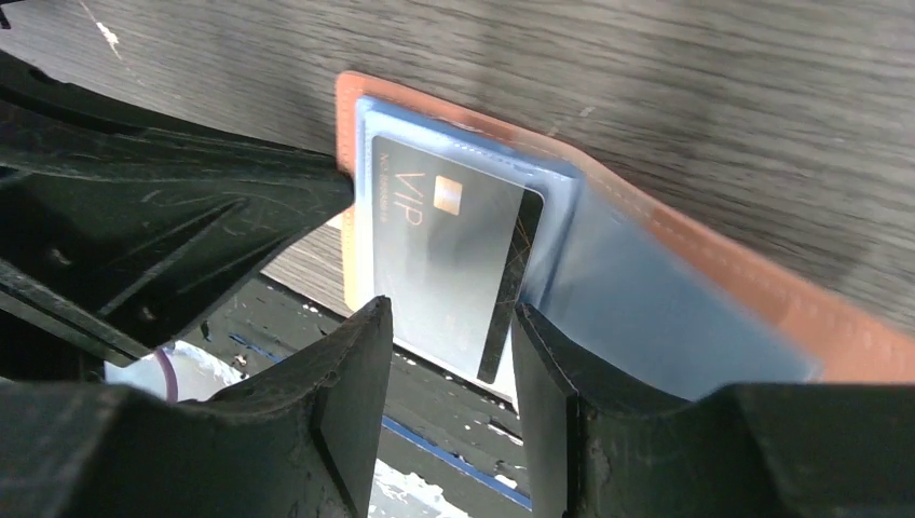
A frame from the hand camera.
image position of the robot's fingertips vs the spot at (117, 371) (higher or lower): higher
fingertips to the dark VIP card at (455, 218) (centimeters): 3.0
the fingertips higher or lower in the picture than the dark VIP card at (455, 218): lower
